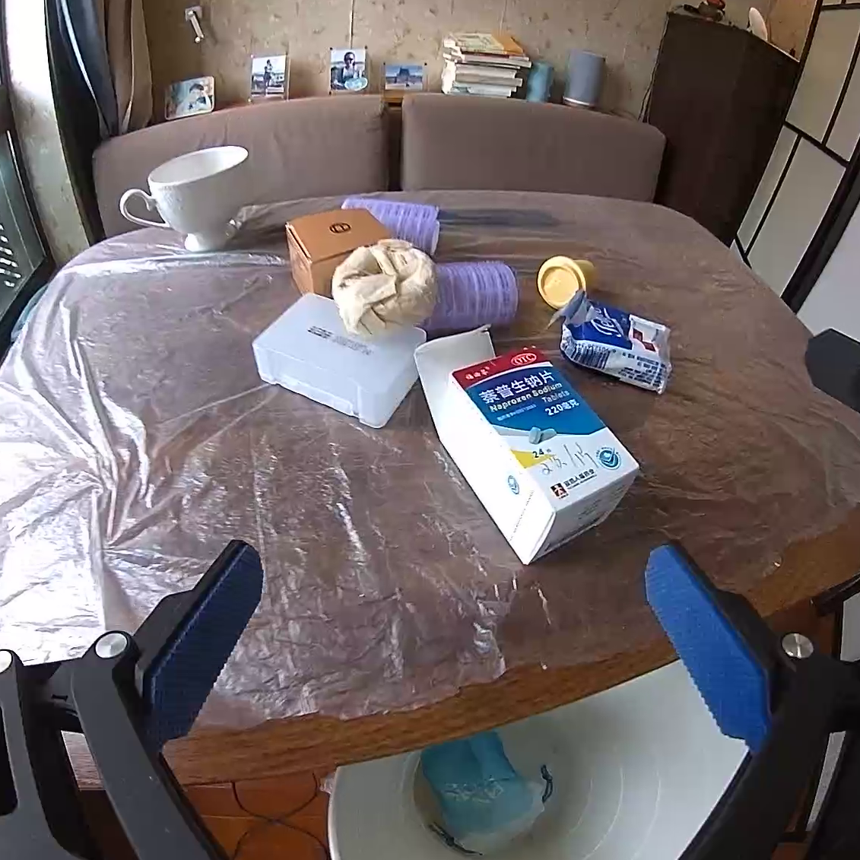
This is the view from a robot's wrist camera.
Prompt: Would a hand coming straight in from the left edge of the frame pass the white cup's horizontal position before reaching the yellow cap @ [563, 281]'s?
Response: yes

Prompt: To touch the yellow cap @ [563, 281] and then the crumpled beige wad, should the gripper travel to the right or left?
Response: left

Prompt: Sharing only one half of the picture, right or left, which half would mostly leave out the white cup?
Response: right

